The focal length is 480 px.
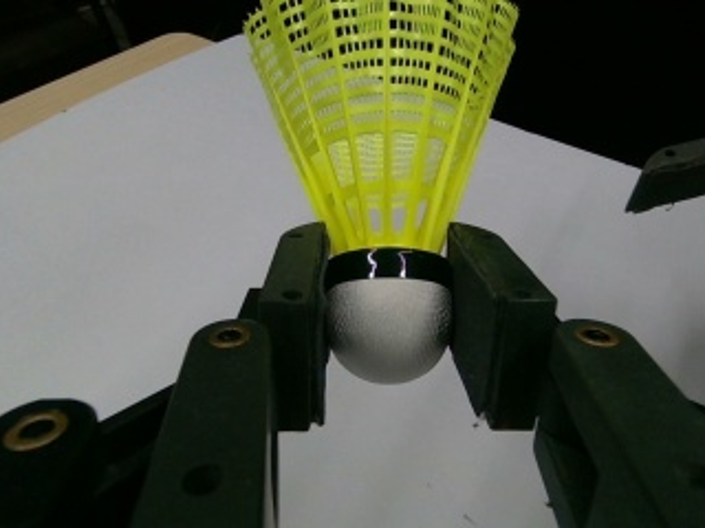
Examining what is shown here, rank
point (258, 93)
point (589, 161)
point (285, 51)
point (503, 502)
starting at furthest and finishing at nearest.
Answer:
point (258, 93) > point (589, 161) > point (503, 502) > point (285, 51)

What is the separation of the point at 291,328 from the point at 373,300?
0.048 feet

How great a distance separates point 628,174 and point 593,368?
0.331 meters

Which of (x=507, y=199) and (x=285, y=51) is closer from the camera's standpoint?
(x=285, y=51)

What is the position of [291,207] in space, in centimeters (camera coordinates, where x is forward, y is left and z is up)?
(30.6, 3.9, 3.6)

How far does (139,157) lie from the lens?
335mm

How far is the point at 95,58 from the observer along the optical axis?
103.8 centimetres

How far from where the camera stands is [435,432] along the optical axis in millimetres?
211

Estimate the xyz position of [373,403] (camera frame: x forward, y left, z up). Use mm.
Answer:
(219, -10, -64)

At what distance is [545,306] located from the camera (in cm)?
7.3

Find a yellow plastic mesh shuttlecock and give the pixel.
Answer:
[386, 122]

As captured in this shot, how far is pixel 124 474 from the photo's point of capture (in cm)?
6.4

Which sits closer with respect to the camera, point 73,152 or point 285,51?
point 285,51

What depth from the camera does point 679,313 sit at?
259mm

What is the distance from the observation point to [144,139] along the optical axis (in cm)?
34.8

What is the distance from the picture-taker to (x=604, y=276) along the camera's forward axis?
27.5 centimetres

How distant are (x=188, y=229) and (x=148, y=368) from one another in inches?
3.69

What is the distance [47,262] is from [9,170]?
99 mm
